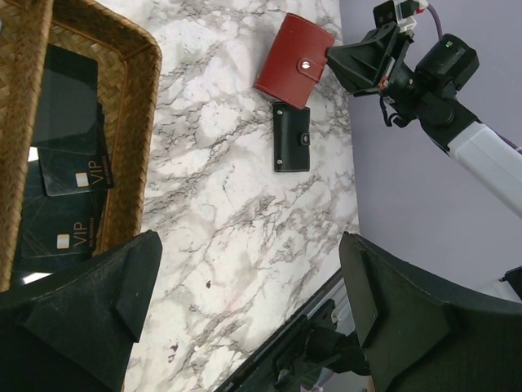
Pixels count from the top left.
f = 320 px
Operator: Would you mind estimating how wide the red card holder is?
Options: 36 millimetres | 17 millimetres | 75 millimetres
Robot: 75 millimetres
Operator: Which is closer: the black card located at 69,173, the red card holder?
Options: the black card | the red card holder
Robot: the black card
